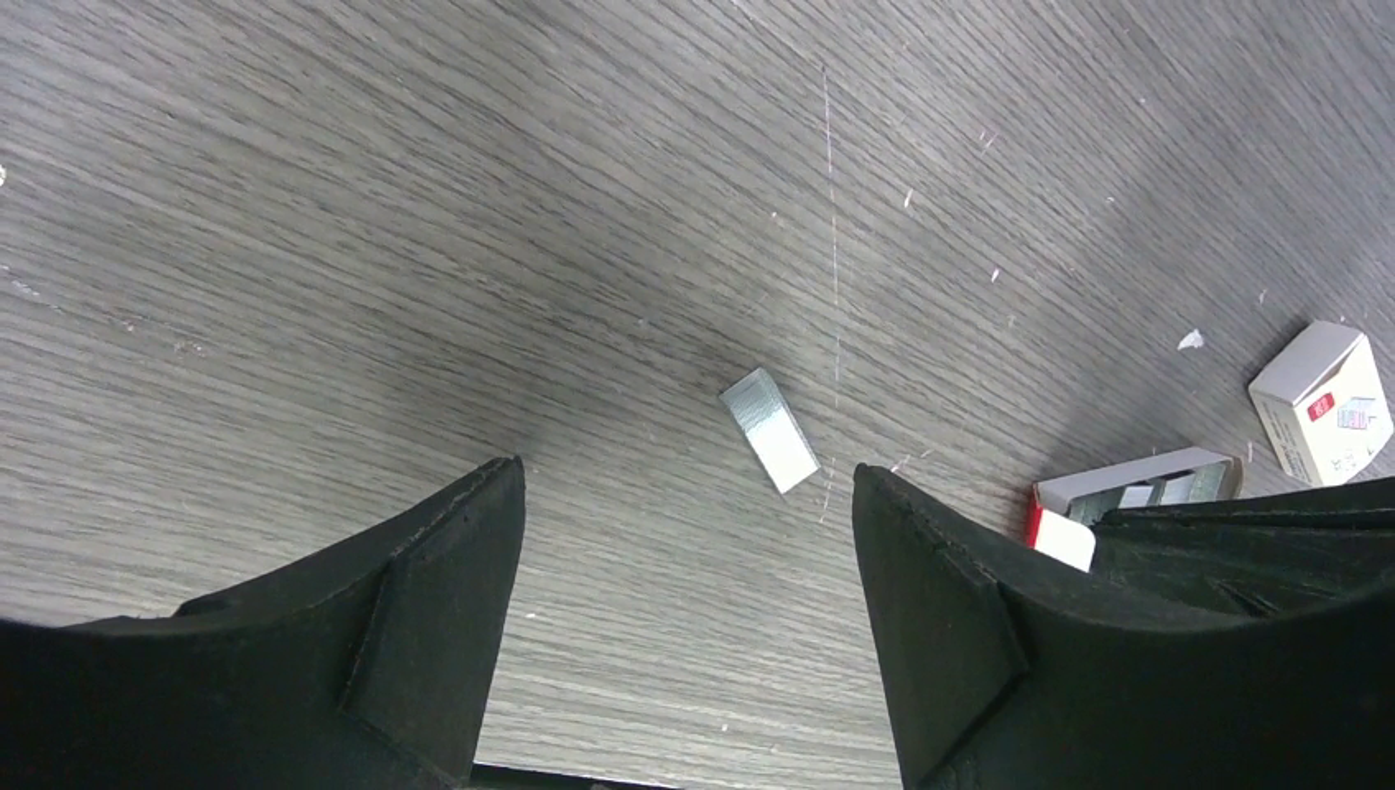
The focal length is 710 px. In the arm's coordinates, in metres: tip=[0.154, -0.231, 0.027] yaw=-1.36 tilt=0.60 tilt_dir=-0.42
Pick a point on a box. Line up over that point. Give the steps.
Box: at (1315, 390)
Where the gripper would land: (658, 450)
Gap right in the picture ≈ 0.202 m
Gap up in the picture ≈ -0.006 m, after correcting for the viewing angle (in raw pixels, the point is above the landing spot)
Picture right, in the arm's axes = (cos(yaw), sin(yaw)) = (cos(-1.36), sin(-1.36)) = (0.209, -0.978)
Picture up, in the arm's axes = (-sin(yaw), cos(yaw)) = (0.978, 0.209)
Move = gap right × picture right + gap up × picture up = 0.202 × (0.209, -0.978) + (-0.006) × (0.978, 0.209) = (0.036, -0.199) m
Target = tip + move = (0.154, -0.231) + (0.036, -0.199) = (0.190, -0.430) m
Distance to move = √(0.036² + (-0.199)²) = 0.202 m
Already lined up (within 0.02 m)? 0.202 ≥ 0.02, so no
